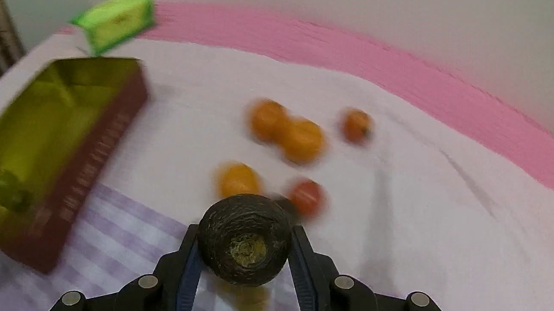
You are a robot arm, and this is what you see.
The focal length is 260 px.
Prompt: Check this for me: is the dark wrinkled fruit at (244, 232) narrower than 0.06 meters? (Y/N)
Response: Y

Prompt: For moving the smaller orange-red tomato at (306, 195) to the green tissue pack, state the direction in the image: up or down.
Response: up

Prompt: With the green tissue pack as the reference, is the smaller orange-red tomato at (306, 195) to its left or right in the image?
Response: right

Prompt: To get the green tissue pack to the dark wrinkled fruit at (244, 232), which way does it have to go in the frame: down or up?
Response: down

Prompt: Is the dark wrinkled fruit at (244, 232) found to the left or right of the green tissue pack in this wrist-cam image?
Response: right

